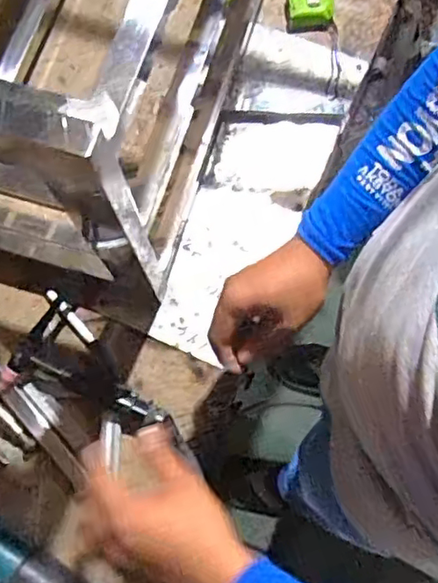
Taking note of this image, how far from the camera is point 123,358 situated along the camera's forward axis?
2.342 ft

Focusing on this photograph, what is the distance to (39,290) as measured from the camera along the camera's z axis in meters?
0.72

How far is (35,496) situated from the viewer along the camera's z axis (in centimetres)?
67.8

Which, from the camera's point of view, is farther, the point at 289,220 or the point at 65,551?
the point at 289,220

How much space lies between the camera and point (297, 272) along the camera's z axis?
1.739ft

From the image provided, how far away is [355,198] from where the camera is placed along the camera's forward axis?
51.2 cm

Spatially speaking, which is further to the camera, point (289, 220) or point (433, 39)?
point (433, 39)

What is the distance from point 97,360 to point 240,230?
23.9cm

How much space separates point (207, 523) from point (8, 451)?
31.2 cm

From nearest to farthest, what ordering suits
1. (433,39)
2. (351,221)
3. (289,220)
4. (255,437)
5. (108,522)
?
(108,522)
(351,221)
(289,220)
(255,437)
(433,39)

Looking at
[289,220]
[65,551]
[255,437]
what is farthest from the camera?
[255,437]

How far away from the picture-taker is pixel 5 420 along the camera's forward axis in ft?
2.26

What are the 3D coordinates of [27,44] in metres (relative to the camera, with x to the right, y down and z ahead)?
(-0.275, -0.356, 0.816)

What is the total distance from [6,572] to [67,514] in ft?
0.28

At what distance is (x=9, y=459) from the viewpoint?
68.6 cm

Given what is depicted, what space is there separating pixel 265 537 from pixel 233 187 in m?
0.92

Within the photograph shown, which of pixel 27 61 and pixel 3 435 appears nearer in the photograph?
pixel 3 435

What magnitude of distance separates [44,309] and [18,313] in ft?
0.10

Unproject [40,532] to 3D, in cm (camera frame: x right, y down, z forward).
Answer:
(-19.4, 26.1, 66.3)

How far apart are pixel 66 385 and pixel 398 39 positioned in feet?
2.39

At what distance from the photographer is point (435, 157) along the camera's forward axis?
1.574 ft

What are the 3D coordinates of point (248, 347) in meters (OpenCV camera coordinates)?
(0.029, 0.053, 0.576)

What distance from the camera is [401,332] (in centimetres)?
37.6
